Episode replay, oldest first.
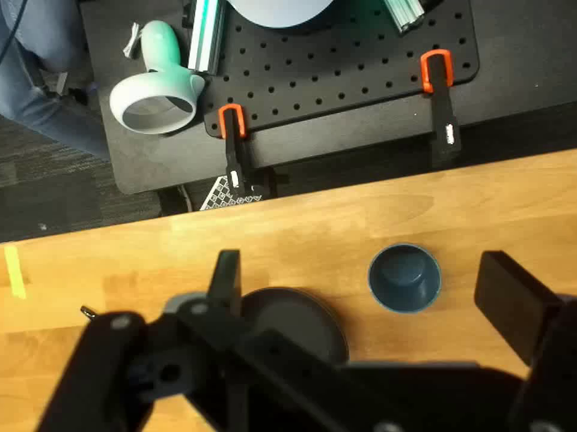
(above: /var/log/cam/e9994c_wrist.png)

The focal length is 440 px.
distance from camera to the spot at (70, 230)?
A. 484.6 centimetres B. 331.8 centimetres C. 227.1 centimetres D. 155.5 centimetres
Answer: D.
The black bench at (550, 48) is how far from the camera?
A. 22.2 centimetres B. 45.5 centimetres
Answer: B.
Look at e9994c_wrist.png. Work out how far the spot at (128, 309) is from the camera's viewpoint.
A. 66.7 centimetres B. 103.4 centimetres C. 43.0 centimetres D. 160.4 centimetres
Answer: A.
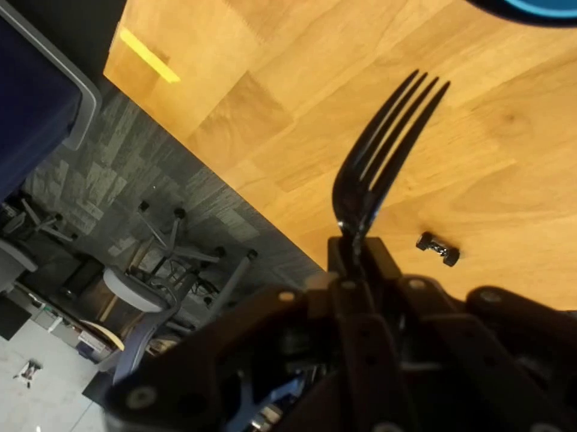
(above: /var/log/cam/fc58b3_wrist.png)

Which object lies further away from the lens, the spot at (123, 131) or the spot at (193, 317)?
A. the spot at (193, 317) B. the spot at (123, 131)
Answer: A.
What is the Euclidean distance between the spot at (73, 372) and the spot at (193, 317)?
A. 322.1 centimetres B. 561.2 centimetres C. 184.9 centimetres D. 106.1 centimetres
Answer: C.
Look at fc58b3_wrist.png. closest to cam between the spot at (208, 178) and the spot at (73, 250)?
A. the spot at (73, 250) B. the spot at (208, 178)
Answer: B.
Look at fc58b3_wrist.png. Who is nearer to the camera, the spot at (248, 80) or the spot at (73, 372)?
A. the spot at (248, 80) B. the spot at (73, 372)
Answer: A.
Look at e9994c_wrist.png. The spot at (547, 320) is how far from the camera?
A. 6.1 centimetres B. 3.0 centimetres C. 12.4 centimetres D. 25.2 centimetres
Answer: C.
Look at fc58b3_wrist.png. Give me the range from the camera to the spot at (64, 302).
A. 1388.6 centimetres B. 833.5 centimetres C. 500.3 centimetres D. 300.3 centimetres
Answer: C.
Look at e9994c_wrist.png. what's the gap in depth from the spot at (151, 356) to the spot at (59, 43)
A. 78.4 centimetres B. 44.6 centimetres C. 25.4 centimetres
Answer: A.
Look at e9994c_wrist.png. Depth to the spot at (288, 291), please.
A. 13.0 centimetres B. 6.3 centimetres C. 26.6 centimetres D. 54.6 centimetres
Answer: D.
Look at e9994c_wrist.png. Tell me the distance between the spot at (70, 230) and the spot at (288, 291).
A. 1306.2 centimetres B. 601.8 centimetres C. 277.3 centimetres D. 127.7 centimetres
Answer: D.
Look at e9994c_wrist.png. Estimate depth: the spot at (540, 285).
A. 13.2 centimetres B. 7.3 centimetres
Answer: A.
